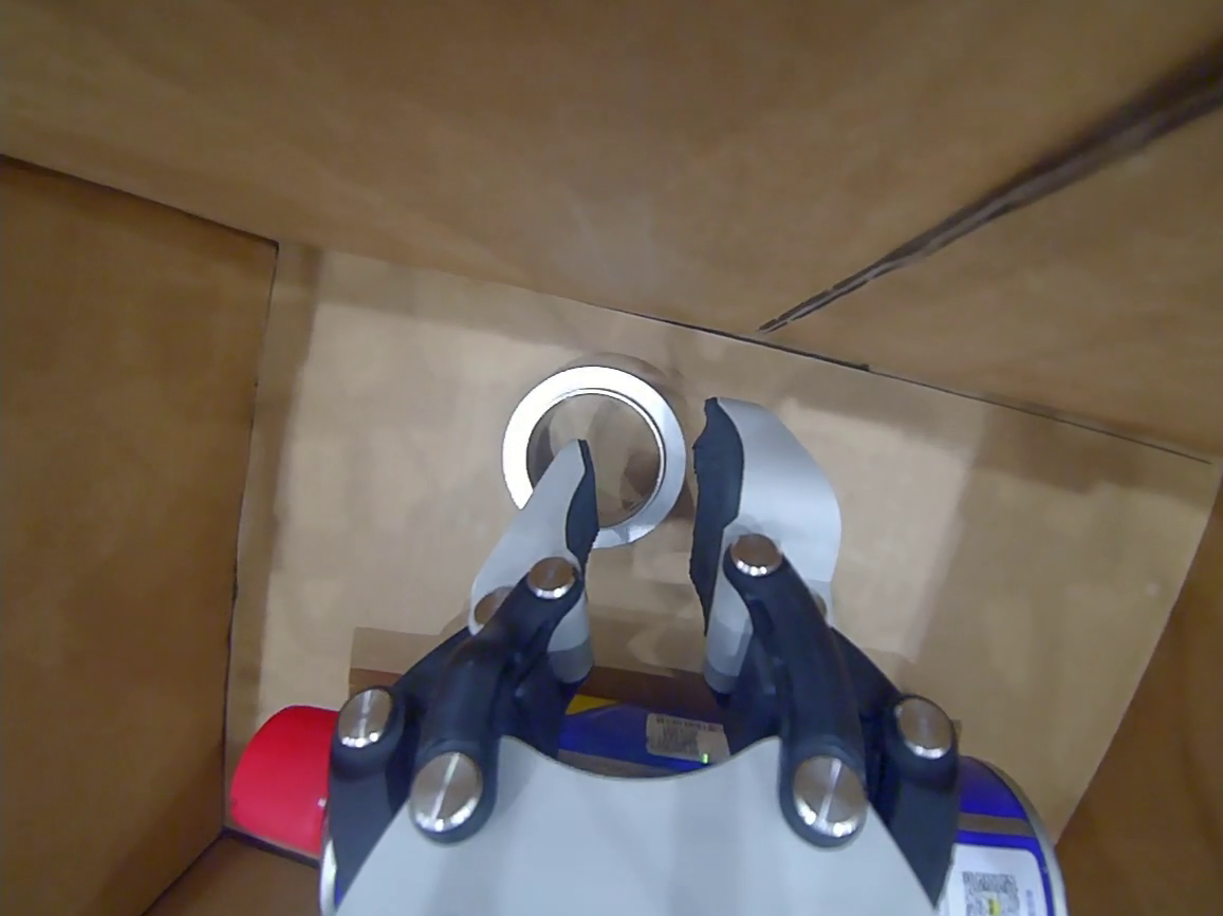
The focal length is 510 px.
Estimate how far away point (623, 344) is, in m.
0.141
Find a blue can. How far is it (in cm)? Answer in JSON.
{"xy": [1002, 858], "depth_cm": 10.1}
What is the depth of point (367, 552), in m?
0.154
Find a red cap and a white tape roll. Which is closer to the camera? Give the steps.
Red cap: pixel (276, 780), depth ≈ 11.5 cm
White tape roll: pixel (550, 400), depth ≈ 13.6 cm
Compare the depths: 11.5 < 13.6
Closer to the camera: red cap
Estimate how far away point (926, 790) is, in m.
0.060
